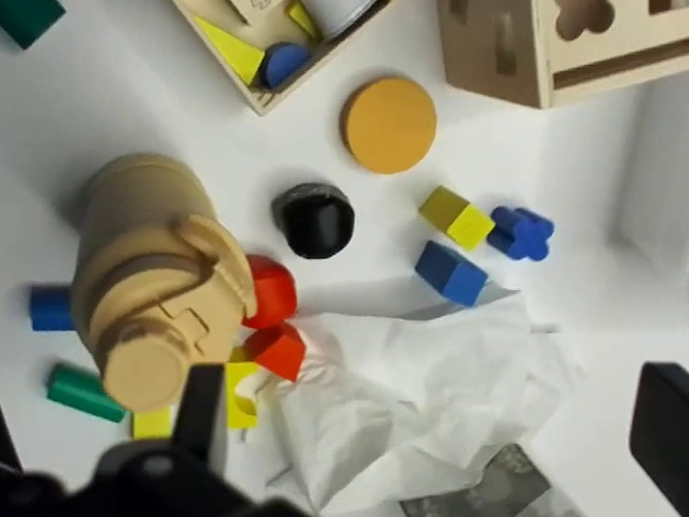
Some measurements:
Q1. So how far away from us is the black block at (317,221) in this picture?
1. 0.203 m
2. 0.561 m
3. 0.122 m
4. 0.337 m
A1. 2

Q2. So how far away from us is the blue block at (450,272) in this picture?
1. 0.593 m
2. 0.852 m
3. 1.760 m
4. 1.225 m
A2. 1

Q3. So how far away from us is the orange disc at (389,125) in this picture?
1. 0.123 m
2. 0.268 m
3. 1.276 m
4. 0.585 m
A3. 4

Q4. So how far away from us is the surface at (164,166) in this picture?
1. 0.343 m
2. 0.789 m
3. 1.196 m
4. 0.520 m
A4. 4

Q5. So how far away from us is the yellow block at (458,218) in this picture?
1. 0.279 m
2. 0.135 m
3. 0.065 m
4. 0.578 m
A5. 4

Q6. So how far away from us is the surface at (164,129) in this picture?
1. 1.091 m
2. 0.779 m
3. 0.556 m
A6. 3

